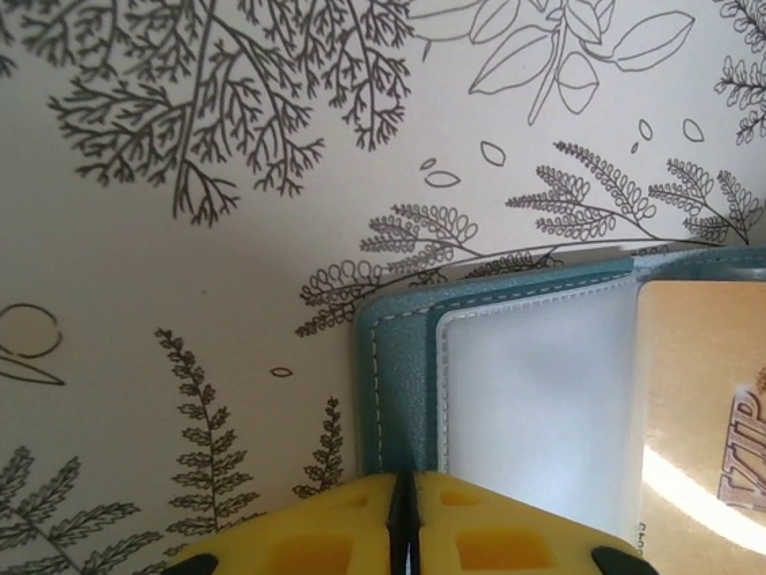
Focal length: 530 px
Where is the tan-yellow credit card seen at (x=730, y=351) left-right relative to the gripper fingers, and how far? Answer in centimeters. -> right 6.7 cm
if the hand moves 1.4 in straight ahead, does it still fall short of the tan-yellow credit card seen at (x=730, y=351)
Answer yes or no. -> no
